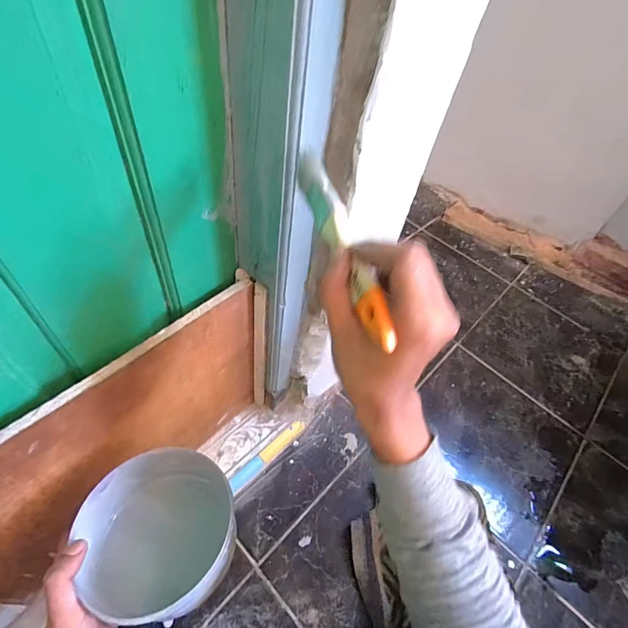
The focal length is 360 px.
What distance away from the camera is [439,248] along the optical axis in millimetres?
1060

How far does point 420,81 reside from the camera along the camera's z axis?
0.383 metres

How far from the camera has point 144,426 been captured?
451 mm

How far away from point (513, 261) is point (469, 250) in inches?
5.12

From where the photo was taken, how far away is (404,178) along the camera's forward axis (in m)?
0.464

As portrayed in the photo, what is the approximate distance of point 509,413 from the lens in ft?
2.486

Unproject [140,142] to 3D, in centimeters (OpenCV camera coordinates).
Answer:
(-13.4, -13.2, 28.1)

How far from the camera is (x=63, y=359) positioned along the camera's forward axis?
34.2 cm

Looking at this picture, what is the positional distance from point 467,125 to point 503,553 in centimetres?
119.1

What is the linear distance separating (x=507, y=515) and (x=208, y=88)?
0.754m

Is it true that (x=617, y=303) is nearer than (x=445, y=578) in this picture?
No

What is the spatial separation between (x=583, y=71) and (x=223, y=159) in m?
1.127

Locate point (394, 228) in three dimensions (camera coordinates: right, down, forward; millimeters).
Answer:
(114, -121, 514)

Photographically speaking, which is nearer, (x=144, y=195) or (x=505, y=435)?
(x=144, y=195)

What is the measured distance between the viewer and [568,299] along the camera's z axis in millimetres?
985

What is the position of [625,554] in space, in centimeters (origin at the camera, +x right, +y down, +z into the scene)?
(51.9, 40.1, 60.7)

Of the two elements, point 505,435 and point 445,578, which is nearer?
point 445,578

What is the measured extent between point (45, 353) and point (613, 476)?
36.55 inches

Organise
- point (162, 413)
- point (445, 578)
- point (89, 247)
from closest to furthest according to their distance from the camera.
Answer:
point (445, 578)
point (89, 247)
point (162, 413)

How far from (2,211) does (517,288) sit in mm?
1085

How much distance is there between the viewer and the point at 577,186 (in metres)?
1.094

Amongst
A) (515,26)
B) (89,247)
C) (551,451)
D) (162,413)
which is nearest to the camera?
(89,247)

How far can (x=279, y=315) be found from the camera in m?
0.476
